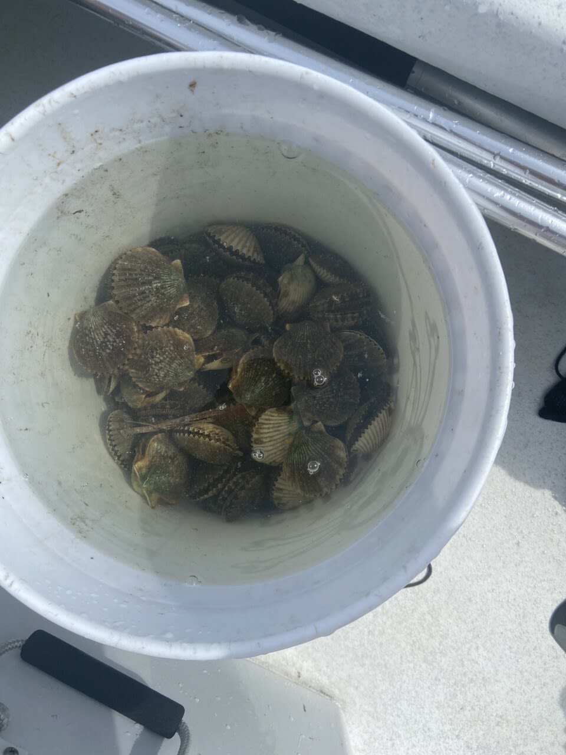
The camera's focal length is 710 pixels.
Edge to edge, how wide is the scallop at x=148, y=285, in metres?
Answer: Roughly 0.060 metres.
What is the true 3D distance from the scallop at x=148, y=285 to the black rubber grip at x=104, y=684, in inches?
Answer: Roughly 11.4 inches.
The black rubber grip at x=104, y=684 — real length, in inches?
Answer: Roughly 4.7 inches.
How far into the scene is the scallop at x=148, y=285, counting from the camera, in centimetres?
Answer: Roughly 54.5 centimetres.
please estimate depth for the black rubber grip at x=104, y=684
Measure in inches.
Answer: Roughly 19.4 inches.
